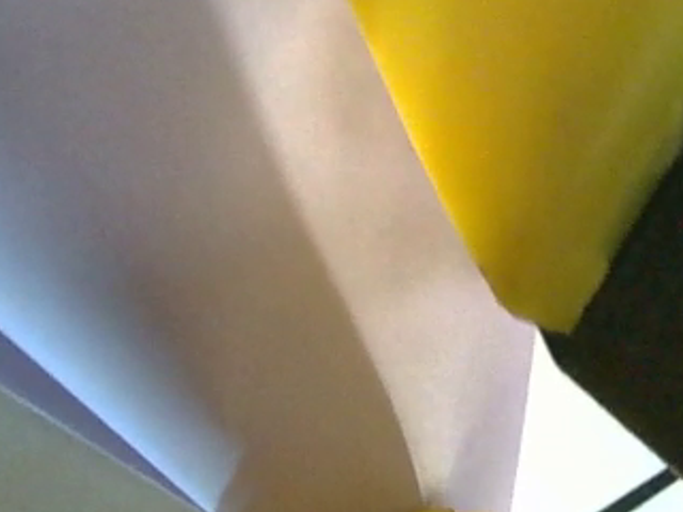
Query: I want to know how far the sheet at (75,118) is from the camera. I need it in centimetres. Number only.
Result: 6.0
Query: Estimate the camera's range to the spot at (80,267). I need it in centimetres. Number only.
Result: 6.3
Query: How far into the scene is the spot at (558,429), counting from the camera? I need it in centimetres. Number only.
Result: 10.7
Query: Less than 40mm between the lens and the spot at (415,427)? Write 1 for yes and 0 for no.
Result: 0
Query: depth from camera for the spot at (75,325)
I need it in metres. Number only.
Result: 0.064
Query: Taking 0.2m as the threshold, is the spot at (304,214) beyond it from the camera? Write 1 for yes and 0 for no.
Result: 0
